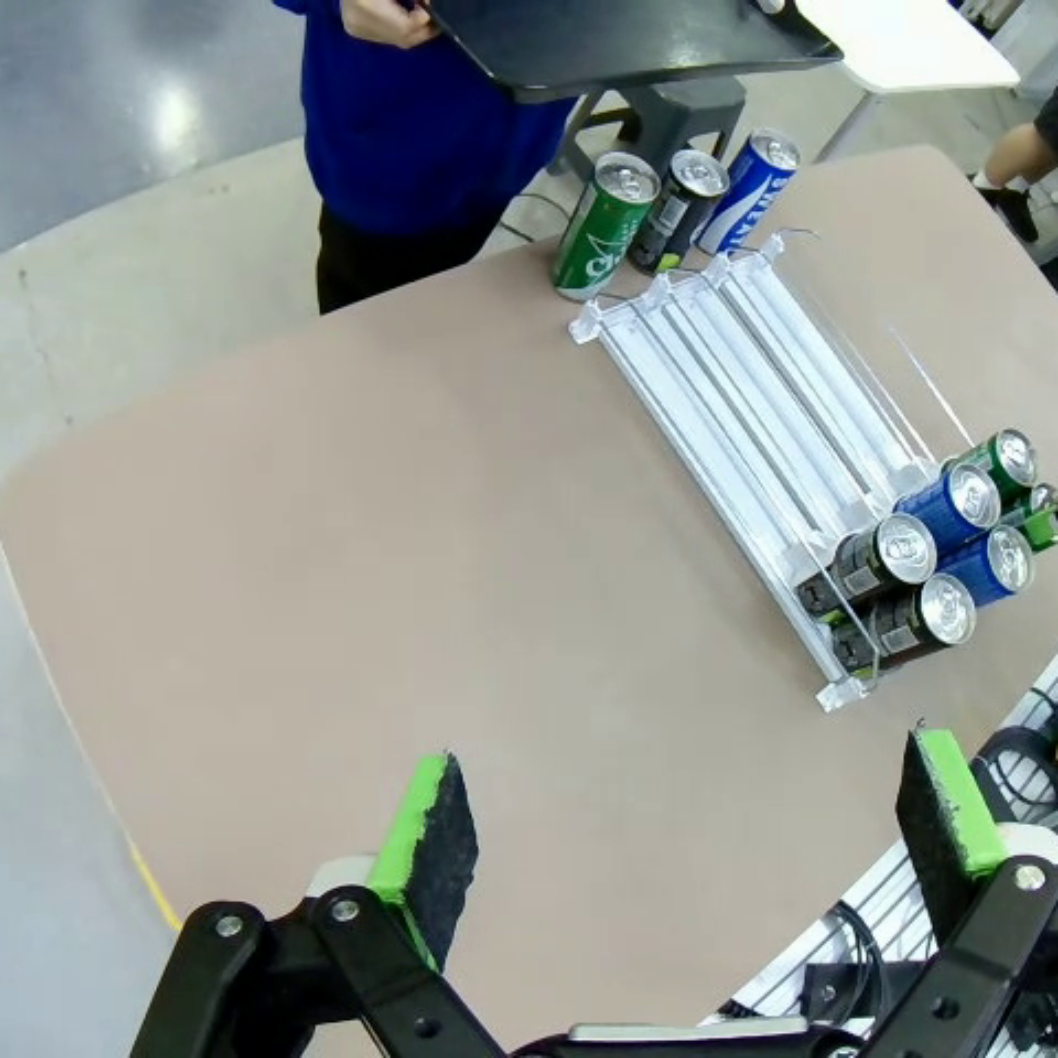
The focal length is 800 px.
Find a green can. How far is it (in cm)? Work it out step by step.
Pixel: (613, 203)
Endpoints: (575, 214), (631, 242)
Size in the image = √((631 - 575)² + (242 - 214)²) = 63 px
Actual size ≈ 4.8 cm
Depth = focal length × actual size / size in the image = 800 × 4.8 / 63 = 61.0 cm
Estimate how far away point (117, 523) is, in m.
0.47
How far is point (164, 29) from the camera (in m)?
1.64
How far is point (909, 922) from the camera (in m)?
0.74
